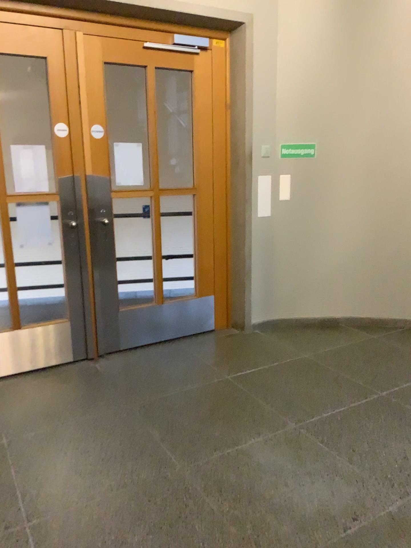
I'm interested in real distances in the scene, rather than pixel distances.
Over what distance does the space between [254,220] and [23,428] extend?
227 cm

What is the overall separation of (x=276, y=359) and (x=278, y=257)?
96 cm

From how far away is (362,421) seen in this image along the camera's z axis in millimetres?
2512

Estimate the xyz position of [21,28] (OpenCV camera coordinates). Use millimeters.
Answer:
(-1119, -1467, 2795)

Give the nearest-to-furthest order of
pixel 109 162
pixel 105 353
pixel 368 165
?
pixel 109 162, pixel 105 353, pixel 368 165

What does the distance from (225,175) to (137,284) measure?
1110 mm

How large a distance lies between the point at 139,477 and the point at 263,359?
58.3 inches

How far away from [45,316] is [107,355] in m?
0.58

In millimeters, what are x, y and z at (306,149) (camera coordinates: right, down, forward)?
(827, -963, 3730)

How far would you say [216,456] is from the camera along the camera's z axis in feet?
7.27

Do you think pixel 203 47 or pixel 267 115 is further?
pixel 267 115

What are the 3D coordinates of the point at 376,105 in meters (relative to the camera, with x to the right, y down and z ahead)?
(1.37, -1.30, 3.64)

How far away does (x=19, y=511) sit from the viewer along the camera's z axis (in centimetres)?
187

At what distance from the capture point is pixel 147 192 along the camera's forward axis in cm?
341

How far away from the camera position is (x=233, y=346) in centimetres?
360

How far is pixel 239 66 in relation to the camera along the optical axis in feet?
11.2

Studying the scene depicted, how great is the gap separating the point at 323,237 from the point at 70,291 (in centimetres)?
211

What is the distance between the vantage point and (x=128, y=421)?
8.26 feet

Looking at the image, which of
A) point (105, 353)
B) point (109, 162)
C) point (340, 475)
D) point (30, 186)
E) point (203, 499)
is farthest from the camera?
point (105, 353)

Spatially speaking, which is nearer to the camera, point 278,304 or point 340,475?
point 340,475

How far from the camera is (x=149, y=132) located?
3.32m

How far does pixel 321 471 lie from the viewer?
2.11m

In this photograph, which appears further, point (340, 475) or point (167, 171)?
point (167, 171)
